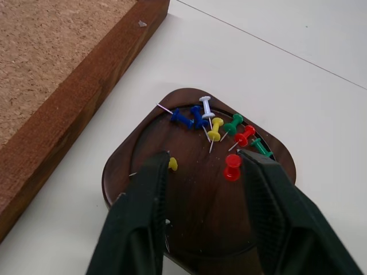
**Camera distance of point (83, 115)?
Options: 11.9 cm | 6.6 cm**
11.9 cm

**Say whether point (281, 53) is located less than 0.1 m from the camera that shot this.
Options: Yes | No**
No

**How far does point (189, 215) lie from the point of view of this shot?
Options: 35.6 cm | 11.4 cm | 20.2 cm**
11.4 cm

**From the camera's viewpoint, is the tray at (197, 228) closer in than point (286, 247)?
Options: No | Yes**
No

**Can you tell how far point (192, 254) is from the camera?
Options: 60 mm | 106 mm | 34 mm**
106 mm

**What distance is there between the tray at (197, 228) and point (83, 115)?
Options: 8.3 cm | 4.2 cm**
8.3 cm

